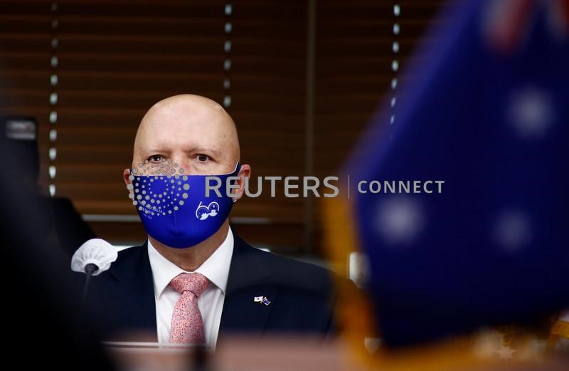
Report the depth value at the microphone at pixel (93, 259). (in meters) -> 1.64 m
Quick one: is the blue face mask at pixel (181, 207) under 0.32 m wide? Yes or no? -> yes
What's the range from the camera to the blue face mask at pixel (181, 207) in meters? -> 1.73 m
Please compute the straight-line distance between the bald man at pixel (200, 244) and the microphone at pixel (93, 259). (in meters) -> 0.17 m
